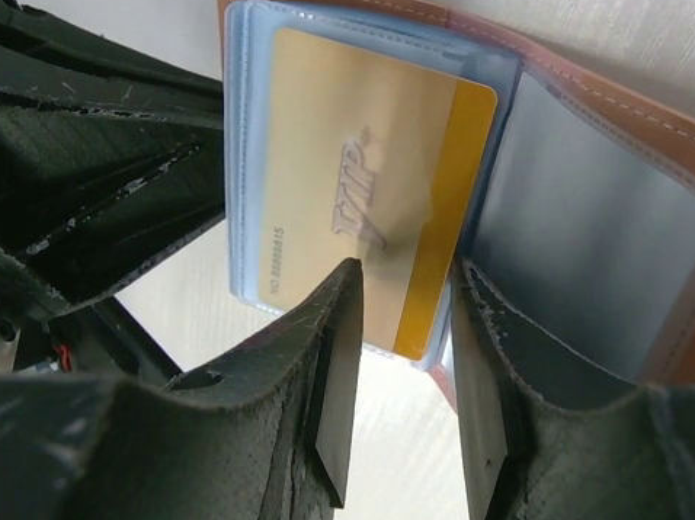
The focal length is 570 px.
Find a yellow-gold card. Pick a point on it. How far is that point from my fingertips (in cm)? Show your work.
Where the fingertips would meet: at (407, 269), depth ≈ 14.9 cm
Yellow-gold card: at (374, 135), depth ≈ 13.7 cm
Ahead = object depth - fingertip depth = 13.7 - 14.9 = -1.2 cm
Right of the fingertips ≈ -0.8 cm
Down from the fingertips ≈ -3.4 cm
Straight-line distance = √(ahead² + right² + down²) = √((-1.2)² + (-0.8)² + (-3.4)²) = 3.7 cm
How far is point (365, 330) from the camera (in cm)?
16.1
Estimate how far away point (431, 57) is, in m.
0.125
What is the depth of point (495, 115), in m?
0.127
